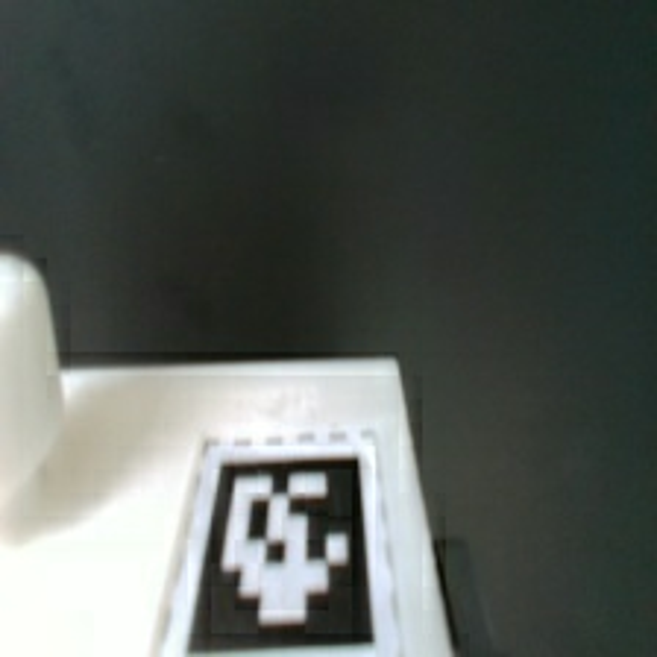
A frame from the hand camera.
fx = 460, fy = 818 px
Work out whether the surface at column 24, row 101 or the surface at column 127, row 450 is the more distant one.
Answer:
surface at column 24, row 101
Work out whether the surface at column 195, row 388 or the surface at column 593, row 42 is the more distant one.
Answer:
surface at column 593, row 42
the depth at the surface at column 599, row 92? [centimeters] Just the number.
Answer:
12.6
